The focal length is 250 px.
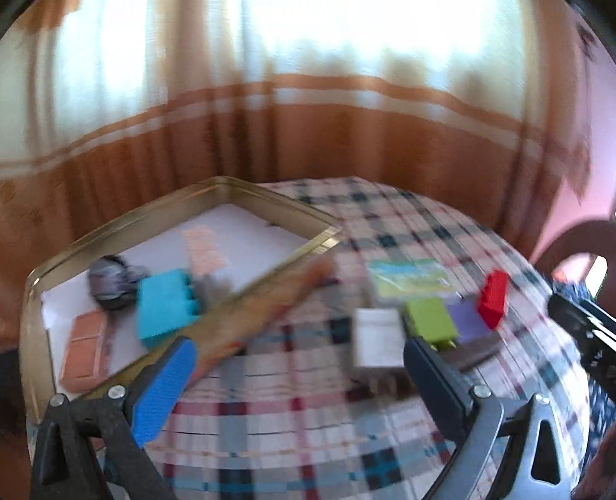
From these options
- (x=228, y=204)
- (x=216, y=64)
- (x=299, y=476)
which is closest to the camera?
(x=299, y=476)

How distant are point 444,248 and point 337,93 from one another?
0.393 metres

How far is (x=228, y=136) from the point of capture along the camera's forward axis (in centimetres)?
52.8

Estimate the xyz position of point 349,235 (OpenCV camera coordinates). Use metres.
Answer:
(0.049, -0.018, 0.293)

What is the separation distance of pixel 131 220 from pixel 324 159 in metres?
0.417

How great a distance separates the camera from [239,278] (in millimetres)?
220

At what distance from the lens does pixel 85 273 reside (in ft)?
0.658

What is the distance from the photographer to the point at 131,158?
2.073 feet

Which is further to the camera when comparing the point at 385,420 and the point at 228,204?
the point at 228,204

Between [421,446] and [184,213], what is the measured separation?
0.339m

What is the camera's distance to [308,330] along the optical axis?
0.186 metres

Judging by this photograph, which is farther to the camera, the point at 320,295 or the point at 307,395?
the point at 320,295

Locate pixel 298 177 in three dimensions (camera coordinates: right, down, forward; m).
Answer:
(-0.020, -0.159, 0.536)

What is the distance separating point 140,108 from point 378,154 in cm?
65.3

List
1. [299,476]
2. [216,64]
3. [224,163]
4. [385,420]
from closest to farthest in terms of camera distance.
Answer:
[299,476]
[385,420]
[216,64]
[224,163]

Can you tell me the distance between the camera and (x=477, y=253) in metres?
0.255

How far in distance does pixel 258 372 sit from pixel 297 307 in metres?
0.066

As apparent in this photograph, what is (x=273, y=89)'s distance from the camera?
1.408ft

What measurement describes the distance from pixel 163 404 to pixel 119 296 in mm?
140

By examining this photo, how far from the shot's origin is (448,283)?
18.9 centimetres

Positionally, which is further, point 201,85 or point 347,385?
point 201,85

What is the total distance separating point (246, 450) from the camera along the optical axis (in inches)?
4.29

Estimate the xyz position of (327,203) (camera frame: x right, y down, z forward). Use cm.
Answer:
(2.7, -6.6, 35.1)
